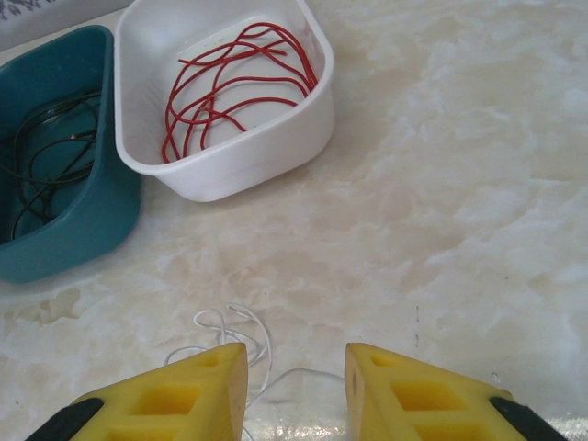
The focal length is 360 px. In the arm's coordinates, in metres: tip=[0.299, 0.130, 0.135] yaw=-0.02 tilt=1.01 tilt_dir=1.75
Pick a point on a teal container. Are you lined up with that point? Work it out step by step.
Teal container: at (96, 213)
Going straight down, the gripper lands at: (363, 398)
Gap right in the image: about -0.171 m
Gap up in the image: about 0.121 m
Image right, in the arm's axes = (cos(yaw), sin(yaw)) = (cos(-0.02), sin(-0.02)) = (1.000, -0.020)
Image up, in the arm's axes = (-sin(yaw), cos(yaw)) = (0.020, 1.000)
Move = gap right * image right + gap up * image up = -0.171 * (1.000, -0.020) + 0.121 * (0.020, 1.000) = (-0.169, 0.124) m
New position = tip + move = (0.299, 0.130) + (-0.169, 0.124) = (0.130, 0.254) m
Distance to move = sqrt((-0.169)^2 + 0.124^2) = 0.210 m
Lined up (within 0.02 m)? 0.210 >= 0.02, so no
